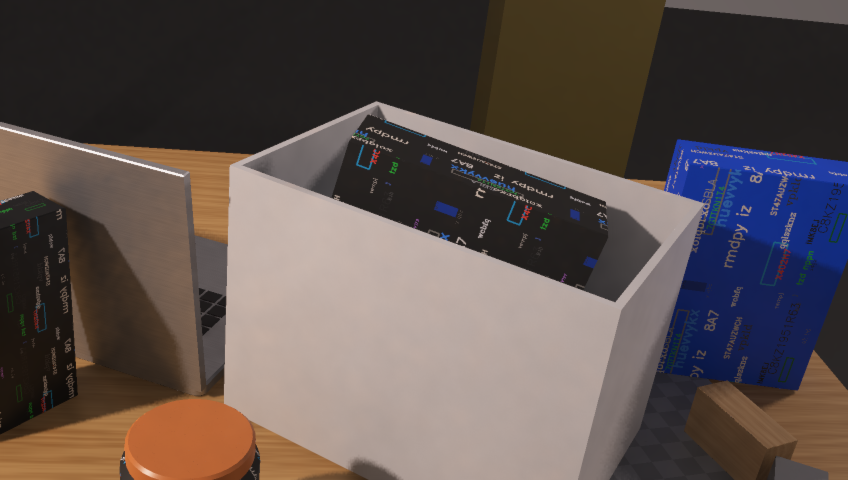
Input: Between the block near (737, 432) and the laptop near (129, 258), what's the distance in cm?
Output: 50.8
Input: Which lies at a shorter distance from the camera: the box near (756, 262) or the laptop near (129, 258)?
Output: laptop
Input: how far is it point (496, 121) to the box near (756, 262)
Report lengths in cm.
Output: 145.2
